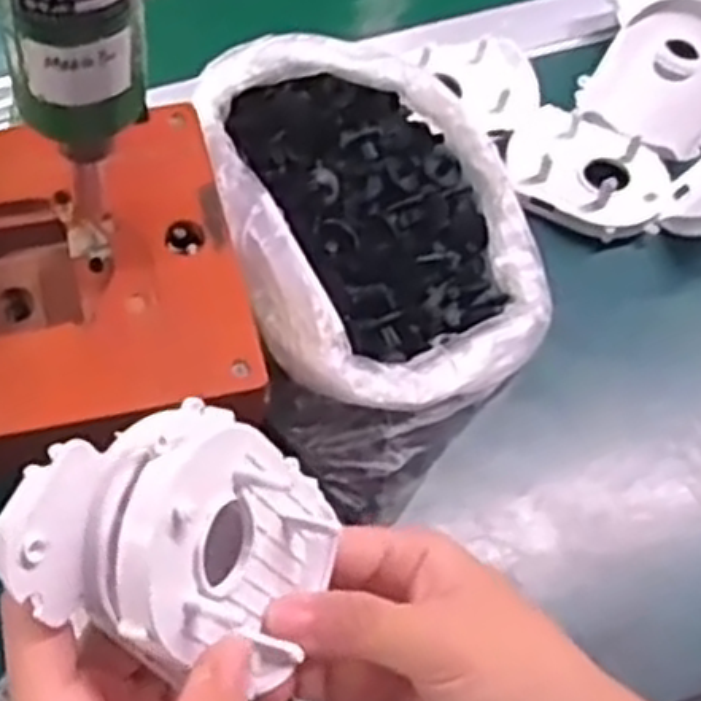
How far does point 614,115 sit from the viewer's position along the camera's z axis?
23.16 inches

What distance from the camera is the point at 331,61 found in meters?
0.529

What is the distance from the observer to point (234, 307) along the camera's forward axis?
0.441 meters

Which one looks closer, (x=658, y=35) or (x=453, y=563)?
(x=453, y=563)

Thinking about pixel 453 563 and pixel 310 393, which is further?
pixel 310 393

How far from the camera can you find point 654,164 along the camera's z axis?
57.1cm

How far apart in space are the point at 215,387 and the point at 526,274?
0.603ft

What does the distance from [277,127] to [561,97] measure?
0.536 ft

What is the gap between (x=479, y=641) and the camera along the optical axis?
0.322m

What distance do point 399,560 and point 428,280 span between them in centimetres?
21.6

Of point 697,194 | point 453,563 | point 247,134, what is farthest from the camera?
point 697,194

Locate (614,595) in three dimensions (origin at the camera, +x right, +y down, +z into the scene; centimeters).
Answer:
(11.1, 10.4, 47.5)

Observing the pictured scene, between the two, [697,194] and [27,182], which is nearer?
[27,182]

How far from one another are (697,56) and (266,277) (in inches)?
11.10

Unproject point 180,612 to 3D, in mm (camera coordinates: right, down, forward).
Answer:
(-44, 67, 273)

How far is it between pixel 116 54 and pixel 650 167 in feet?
1.100

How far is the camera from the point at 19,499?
0.260 m

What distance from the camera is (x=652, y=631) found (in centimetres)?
47.0

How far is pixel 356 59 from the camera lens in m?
0.530

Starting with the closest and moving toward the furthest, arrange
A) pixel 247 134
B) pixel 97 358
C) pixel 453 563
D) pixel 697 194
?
pixel 453 563 < pixel 97 358 < pixel 247 134 < pixel 697 194

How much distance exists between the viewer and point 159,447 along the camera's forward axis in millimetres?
269

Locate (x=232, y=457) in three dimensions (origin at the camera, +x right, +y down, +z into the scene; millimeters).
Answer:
(-32, 29, 287)

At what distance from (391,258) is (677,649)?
21.4 centimetres
